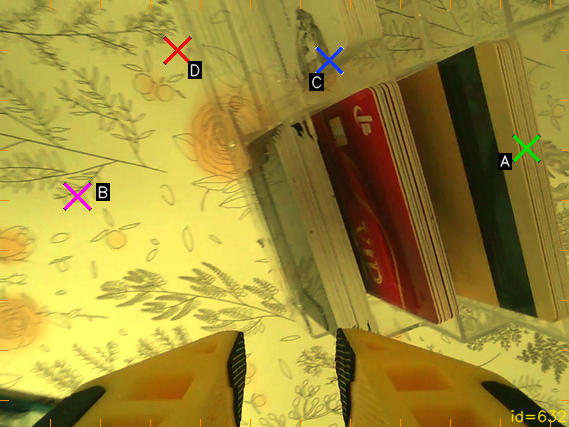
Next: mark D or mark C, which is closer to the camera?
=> mark C
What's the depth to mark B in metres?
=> 0.167
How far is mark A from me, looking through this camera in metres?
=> 0.095
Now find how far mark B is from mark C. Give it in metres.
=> 0.134
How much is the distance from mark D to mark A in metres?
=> 0.153
